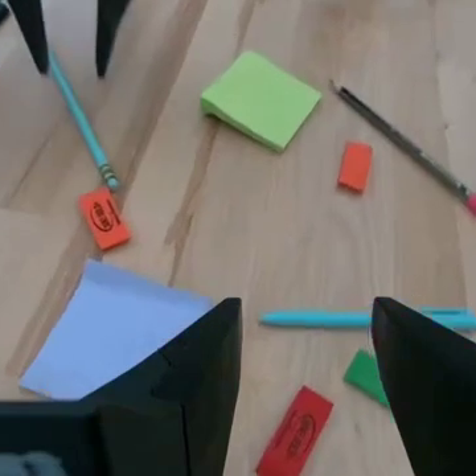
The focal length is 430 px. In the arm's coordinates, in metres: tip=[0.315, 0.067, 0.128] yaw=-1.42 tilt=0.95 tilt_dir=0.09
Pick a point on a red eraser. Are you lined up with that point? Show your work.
Red eraser: pixel (291, 443)
Where the gripper would land if it went straight down: (262, 423)
Gap right in the image ~ 0.015 m
Gap up in the image ~ -0.010 m
Image right, in the arm's axes = (cos(yaw), sin(yaw)) = (cos(-1.42), sin(-1.42)) = (0.150, -0.989)
Image up, in the arm's axes = (-sin(yaw), cos(yaw)) = (0.989, 0.150)
Move = gap right * image right + gap up * image up = 0.015 * (0.150, -0.989) + (-0.010) * (0.989, 0.150) = (-0.008, -0.016) m
Target = tip + move = (0.315, 0.067) + (-0.008, -0.016) = (0.307, 0.051) m
Length of the move = sqrt((-0.008)**2 + (-0.016)**2) = 0.018 m
Lined up (within 0.02 m)? 0.018 < 0.02, so yes
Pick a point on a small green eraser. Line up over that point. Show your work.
Small green eraser: pixel (361, 374)
Where the gripper would land if it went straight down: (262, 423)
Gap right in the image ~ 0.057 m
Gap up in the image ~ 0.026 m
Image right, in the arm's axes = (cos(yaw), sin(yaw)) = (cos(-1.42), sin(-1.42)) = (0.150, -0.989)
Image up, in the arm's axes = (-sin(yaw), cos(yaw)) = (0.989, 0.150)
Move = gap right * image right + gap up * image up = 0.057 * (0.150, -0.989) + 0.026 * (0.989, 0.150) = (0.034, -0.052) m
Target = tip + move = (0.315, 0.067) + (0.034, -0.052) = (0.349, 0.015) m
Length of the move = sqrt(0.034**2 + (-0.052)**2) = 0.062 m
Lined up to begin with (within 0.02 m)? 0.062 >= 0.02, so no
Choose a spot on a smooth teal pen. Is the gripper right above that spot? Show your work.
Smooth teal pen: pixel (455, 317)
Where the gripper would land if it went straight down: (262, 423)
Gap right in the image ~ 0.121 m
Gap up in the image ~ 0.062 m
Image right, in the arm's axes = (cos(yaw), sin(yaw)) = (cos(-1.42), sin(-1.42)) = (0.150, -0.989)
Image up, in the arm's axes = (-sin(yaw), cos(yaw)) = (0.989, 0.150)
Move = gap right * image right + gap up * image up = 0.121 * (0.150, -0.989) + 0.062 * (0.989, 0.150) = (0.079, -0.110) m
Target = tip + move = (0.315, 0.067) + (0.079, -0.110) = (0.394, -0.043) m
Length of the move = sqrt(0.079**2 + (-0.110)**2) = 0.135 m
Lined up (within 0.02 m)? 0.135 >= 0.02, so no
